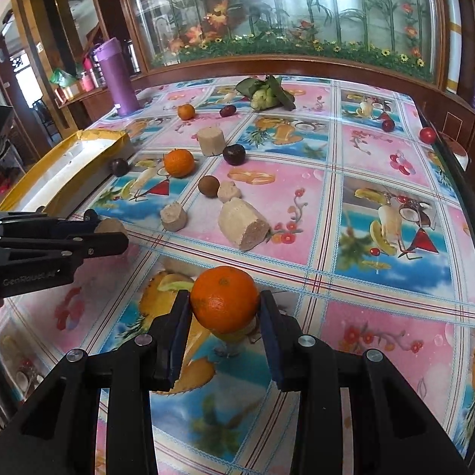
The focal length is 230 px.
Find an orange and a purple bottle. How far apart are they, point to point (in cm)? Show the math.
Orange: at (224, 295), depth ≈ 10.0 cm
Purple bottle: at (109, 54), depth ≈ 38.0 cm
Gap in the image plane ≈ 53.5 cm
Depth gap = 38.0 − 10.0 = 28.0 cm
Total distance = √(gap in the image plane² + depth gap²) = √(53.5² + 28.0²) = 60.4 cm
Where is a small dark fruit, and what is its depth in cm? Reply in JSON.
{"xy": [235, 153], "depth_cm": 25.2}
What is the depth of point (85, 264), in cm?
20.7
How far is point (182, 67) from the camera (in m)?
1.109
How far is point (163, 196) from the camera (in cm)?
25.1
